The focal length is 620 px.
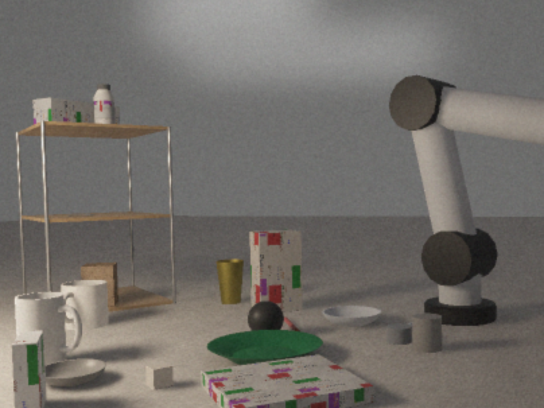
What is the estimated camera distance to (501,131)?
1.133m

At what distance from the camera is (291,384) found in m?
0.782

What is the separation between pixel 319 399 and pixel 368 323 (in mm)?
470

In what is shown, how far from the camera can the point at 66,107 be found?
1512mm

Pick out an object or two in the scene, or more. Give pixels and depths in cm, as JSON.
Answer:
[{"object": "box", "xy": [28, 375], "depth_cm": 75.3}, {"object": "mug", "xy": [47, 321], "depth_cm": 96.8}, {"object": "cup", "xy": [230, 280], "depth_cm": 145.3}]

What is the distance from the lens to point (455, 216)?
3.931 ft

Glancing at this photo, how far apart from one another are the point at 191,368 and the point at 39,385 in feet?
0.804

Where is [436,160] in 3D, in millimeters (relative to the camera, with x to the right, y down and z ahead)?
(330, -86, 1216)

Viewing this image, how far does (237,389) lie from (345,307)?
0.535m

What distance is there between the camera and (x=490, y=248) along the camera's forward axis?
1216 millimetres

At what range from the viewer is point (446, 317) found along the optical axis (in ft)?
3.854

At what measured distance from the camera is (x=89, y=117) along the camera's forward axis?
1.568 metres

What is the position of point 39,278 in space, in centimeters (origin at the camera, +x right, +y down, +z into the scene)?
(-73.9, 23.8, 201.2)

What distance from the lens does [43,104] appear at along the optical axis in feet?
4.891

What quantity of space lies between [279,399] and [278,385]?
50 mm
